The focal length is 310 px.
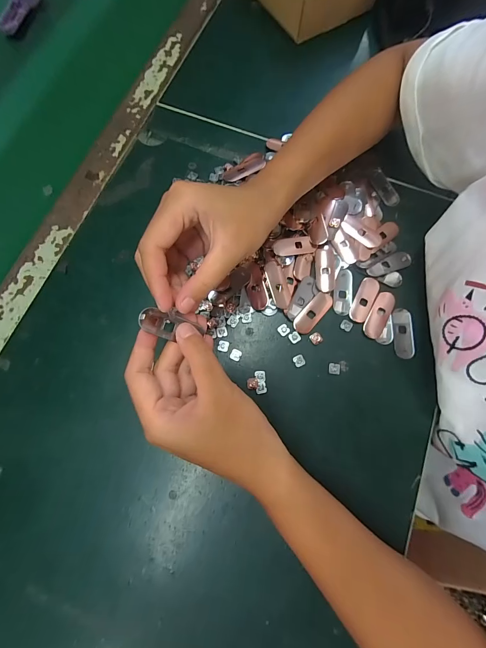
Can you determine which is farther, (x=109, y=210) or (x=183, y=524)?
(x=109, y=210)

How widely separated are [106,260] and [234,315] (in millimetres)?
148

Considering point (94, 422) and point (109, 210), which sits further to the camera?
point (109, 210)

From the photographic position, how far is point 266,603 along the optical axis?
0.25 metres

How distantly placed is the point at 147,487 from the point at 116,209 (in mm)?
280

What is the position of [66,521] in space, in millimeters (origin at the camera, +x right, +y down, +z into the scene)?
(-148, 164, 264)

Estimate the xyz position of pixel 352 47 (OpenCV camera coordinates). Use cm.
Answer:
(15.4, -39.0, 42.5)

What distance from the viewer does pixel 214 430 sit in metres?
0.20

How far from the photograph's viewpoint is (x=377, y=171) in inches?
13.90

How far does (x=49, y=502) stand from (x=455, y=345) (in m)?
0.36

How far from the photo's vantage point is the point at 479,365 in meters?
0.24

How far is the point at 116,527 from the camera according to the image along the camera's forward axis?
26.4 centimetres

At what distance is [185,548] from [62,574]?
99mm

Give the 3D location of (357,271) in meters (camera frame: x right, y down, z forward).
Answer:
(0.118, -0.056, 0.321)

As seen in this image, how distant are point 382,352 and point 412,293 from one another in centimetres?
6.9

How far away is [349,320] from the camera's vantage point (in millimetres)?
308

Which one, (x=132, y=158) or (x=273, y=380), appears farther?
(x=132, y=158)

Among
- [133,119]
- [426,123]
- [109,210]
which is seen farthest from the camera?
[133,119]

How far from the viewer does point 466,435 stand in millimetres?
258

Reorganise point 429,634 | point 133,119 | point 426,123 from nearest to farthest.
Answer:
point 429,634 → point 426,123 → point 133,119

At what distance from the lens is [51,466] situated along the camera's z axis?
0.900ft

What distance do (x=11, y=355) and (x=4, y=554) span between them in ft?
0.54

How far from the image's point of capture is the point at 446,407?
0.894 ft
